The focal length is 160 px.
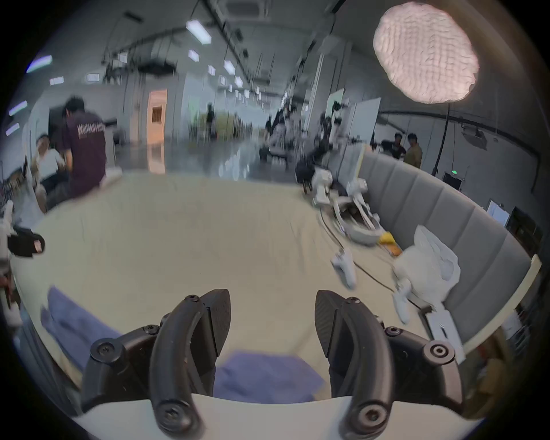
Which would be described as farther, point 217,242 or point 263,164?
point 263,164

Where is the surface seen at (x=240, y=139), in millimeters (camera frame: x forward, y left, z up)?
(6299, 1462, 3412)

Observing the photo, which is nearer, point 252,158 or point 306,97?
point 252,158

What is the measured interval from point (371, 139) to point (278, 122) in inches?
91.40

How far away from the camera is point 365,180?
2.981 ft

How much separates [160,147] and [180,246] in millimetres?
5785

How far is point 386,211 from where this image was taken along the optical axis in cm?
71.5

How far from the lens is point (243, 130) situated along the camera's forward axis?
242.58 inches

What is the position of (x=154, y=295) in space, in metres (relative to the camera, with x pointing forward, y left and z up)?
(0.271, 0.268, -0.168)

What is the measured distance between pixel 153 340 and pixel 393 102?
8.952 meters

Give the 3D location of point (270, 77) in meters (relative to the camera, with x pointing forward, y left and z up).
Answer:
(5.186, 0.184, 6.054)

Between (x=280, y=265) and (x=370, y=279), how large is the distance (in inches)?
11.49

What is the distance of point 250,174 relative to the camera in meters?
2.889

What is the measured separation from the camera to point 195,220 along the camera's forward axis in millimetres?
538

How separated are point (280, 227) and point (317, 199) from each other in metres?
0.316

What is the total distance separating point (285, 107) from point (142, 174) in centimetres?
380.6

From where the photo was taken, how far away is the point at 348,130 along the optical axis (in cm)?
282.4

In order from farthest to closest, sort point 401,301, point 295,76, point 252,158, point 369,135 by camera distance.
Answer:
point 295,76
point 252,158
point 369,135
point 401,301

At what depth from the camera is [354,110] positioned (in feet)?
8.543

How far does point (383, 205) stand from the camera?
739 mm

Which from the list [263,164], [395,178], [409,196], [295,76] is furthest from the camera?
[295,76]

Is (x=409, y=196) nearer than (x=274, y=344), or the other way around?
(x=274, y=344)

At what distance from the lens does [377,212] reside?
78.3 cm
